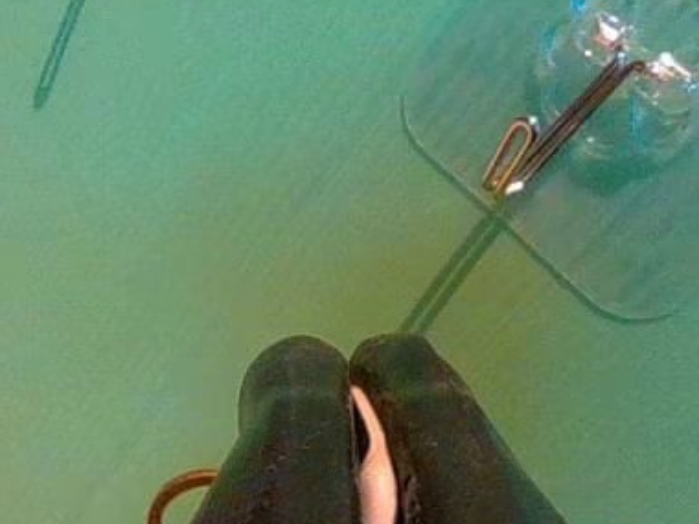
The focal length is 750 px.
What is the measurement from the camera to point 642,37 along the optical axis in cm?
11.6

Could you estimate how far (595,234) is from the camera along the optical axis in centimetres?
12.1

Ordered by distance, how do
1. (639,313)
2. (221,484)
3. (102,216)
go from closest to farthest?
(221,484), (639,313), (102,216)

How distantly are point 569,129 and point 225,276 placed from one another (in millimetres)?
71

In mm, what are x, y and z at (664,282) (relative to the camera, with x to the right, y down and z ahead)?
(47, 3, 117)

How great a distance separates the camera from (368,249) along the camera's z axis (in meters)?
0.139

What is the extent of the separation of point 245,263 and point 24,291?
6.7 cm

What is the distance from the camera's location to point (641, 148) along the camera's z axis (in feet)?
0.383

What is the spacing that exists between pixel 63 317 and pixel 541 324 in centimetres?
11.1

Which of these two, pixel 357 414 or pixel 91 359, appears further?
pixel 91 359

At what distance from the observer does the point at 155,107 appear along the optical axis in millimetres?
156

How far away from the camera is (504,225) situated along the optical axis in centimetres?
12.7

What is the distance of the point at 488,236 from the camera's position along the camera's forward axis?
0.128 meters

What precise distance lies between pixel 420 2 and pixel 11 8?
0.333ft

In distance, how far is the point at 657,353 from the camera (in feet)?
0.387

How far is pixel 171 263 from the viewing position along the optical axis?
0.158 meters

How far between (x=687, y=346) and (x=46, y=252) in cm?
13.8

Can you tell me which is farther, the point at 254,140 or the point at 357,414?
the point at 254,140

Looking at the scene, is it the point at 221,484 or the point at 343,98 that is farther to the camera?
the point at 343,98

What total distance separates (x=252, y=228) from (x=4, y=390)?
0.286 feet

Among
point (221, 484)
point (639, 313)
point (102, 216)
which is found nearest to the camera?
point (221, 484)

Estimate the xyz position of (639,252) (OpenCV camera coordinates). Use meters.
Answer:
(0.044, -0.001, 0.118)

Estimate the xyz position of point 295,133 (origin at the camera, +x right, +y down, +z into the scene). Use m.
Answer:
(-0.011, -0.024, 0.143)
